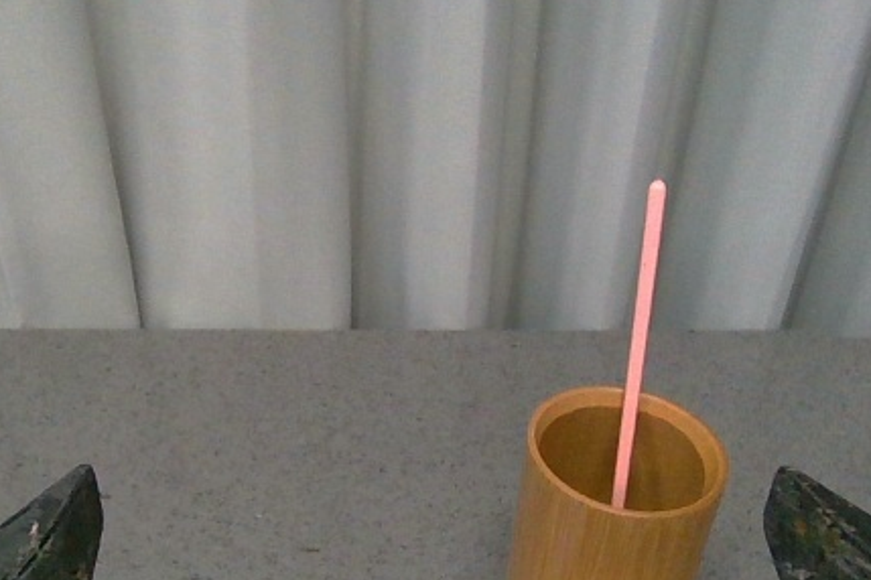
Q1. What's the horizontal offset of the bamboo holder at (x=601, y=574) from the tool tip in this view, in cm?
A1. Right 9.2 centimetres

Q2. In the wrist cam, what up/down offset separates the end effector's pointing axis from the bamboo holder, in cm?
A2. Down 18.7 centimetres

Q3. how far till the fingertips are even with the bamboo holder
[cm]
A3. Approx. 15.1 centimetres

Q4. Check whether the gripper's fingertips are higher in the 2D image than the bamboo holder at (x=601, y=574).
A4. Yes

